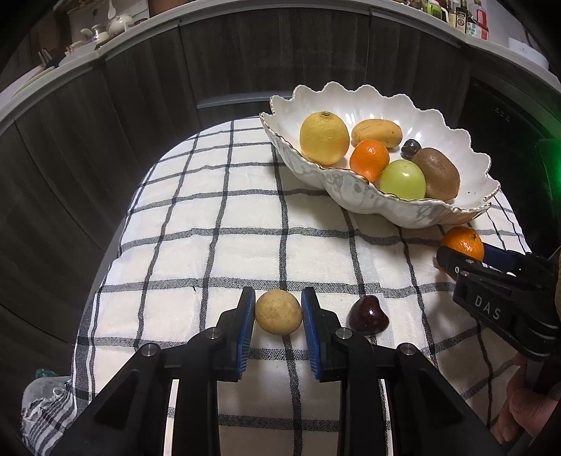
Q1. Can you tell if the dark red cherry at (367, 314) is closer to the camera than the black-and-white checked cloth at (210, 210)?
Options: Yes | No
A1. Yes

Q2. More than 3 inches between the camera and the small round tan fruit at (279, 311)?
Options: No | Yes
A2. Yes

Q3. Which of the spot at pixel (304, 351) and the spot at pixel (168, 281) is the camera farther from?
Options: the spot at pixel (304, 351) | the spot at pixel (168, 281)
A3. the spot at pixel (168, 281)

